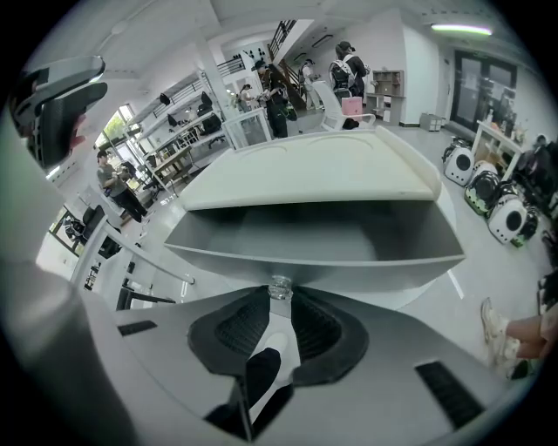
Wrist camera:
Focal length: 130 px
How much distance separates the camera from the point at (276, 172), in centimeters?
about 11.7 cm
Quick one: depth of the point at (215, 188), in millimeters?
about 127 mm
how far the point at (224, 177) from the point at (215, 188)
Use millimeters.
about 22 mm
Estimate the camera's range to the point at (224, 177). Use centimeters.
about 14.1 cm
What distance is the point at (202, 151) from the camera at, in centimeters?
about 299.6 cm
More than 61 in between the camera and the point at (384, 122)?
yes
